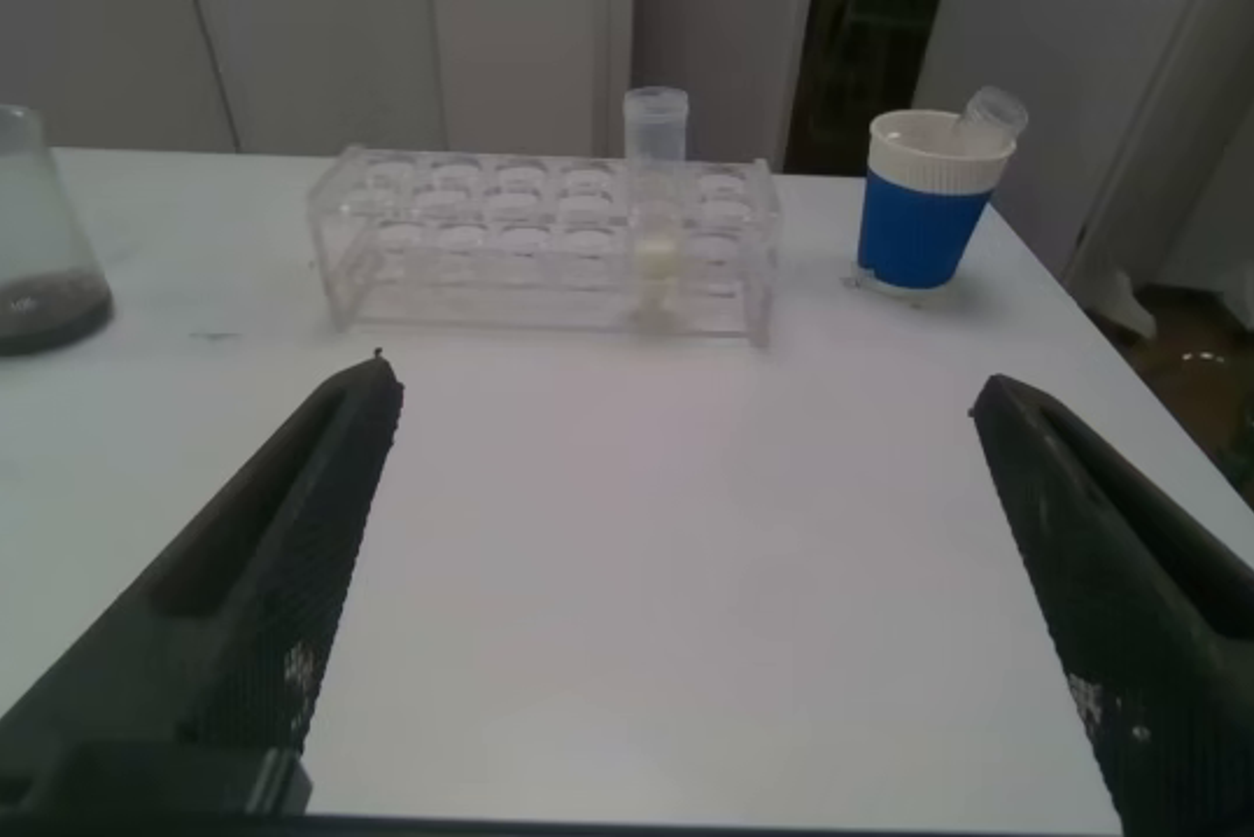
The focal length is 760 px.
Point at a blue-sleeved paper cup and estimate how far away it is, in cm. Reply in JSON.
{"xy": [933, 180], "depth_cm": 40.5}
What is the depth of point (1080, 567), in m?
0.094
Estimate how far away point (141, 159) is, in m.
0.589
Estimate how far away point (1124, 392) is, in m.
0.394
